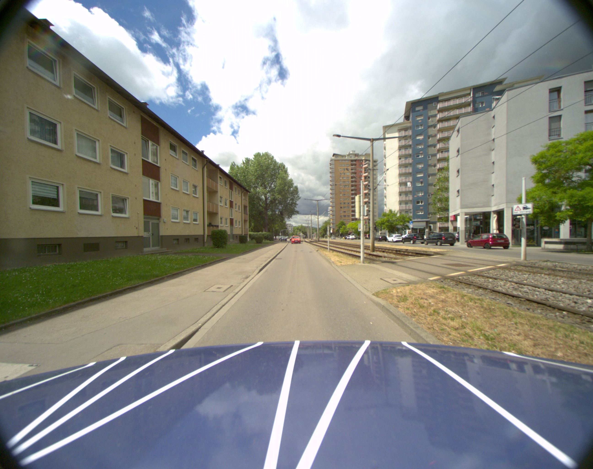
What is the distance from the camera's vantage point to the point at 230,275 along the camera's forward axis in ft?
27.9

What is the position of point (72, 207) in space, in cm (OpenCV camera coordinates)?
(-1054, -137, 974)

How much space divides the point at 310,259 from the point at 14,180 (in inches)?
510

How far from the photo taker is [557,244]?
55.3ft

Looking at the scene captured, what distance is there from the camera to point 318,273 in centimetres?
841

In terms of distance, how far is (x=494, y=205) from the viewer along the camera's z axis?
25237 millimetres

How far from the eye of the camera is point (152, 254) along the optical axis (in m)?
14.5

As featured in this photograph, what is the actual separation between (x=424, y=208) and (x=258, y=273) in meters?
65.4

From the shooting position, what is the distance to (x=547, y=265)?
888cm

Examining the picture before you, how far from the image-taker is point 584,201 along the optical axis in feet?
40.1

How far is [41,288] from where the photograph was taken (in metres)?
5.47

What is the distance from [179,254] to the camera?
15.4m

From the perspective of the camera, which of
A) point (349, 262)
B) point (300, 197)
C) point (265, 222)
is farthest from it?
point (300, 197)

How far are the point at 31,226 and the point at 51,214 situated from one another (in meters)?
0.86

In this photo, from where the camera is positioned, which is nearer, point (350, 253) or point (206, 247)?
point (350, 253)

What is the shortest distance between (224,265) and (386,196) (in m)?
72.5

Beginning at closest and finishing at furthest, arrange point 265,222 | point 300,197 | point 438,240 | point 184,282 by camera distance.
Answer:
point 184,282 → point 438,240 → point 265,222 → point 300,197

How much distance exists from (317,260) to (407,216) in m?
34.0

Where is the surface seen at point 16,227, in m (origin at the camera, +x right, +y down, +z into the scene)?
(-10.58, -0.36, 7.84)

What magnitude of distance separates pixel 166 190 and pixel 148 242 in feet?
14.6

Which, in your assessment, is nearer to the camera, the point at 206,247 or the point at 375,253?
the point at 375,253

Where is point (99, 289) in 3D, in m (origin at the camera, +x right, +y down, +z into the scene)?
(-5.37, 1.42, 5.65)

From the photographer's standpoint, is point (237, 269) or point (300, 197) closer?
point (237, 269)
